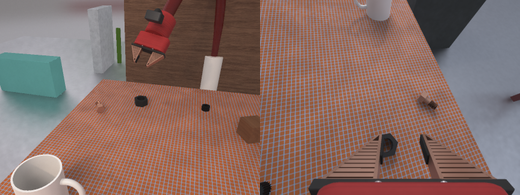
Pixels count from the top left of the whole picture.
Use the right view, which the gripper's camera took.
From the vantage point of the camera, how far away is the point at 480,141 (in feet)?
4.205

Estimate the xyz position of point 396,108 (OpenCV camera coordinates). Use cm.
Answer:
(1.5, 2.3, 27.1)

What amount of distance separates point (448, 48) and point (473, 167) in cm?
203.3

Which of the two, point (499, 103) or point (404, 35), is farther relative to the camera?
point (499, 103)

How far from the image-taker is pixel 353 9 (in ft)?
1.242

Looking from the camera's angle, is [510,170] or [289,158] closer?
[289,158]

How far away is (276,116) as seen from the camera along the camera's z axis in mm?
228

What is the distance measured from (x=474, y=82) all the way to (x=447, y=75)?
0.379m

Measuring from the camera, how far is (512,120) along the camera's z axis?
4.760 ft

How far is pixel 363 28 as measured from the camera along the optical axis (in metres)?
0.353

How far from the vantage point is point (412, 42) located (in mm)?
360

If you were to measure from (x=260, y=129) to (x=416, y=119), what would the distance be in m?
0.296

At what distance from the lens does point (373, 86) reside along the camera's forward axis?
283 mm

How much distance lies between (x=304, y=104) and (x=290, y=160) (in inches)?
3.97

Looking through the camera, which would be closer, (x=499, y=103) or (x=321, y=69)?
(x=321, y=69)

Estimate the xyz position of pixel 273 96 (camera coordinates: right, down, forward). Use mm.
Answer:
(-234, -3, 241)

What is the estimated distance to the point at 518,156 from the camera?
1282 mm
